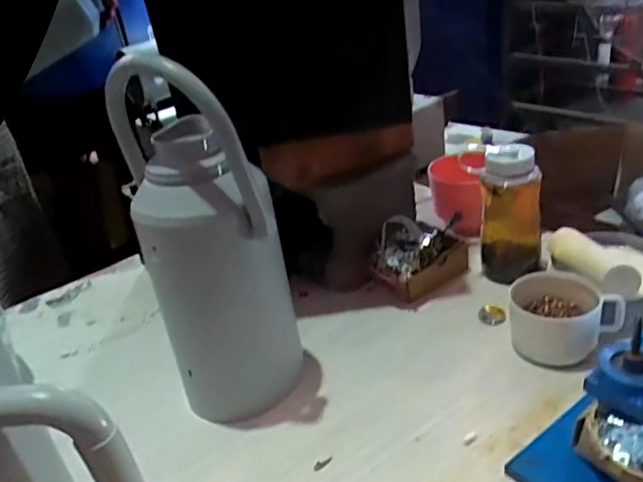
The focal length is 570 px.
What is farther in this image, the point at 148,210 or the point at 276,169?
the point at 276,169

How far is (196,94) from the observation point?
52.4cm

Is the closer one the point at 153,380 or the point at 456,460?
the point at 456,460

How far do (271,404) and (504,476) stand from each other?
0.285 meters

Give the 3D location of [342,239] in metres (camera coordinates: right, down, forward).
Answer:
(0.033, -0.002, 0.892)

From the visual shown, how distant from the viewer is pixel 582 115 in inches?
97.24

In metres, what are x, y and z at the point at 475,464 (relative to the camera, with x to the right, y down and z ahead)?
(0.164, 0.238, 0.602)

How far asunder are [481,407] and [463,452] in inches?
3.08

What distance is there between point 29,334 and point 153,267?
0.468m

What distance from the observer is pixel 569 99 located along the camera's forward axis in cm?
222.6

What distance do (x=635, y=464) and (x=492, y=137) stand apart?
146.3 cm

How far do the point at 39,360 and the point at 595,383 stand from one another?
798 mm

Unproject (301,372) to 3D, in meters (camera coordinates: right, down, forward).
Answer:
(-0.027, 0.177, 0.757)

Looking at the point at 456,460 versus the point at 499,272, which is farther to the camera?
the point at 499,272

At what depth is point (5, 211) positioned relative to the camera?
1285mm

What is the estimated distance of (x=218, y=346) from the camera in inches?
26.42

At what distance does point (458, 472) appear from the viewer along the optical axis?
0.597 metres

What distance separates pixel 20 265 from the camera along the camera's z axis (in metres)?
1.340

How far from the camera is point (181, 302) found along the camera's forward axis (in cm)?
64.3

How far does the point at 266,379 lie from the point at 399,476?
197 mm

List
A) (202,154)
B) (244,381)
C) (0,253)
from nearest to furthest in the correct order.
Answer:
(202,154)
(244,381)
(0,253)

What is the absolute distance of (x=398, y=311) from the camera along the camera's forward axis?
0.865 m

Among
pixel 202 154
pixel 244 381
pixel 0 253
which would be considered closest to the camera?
pixel 202 154
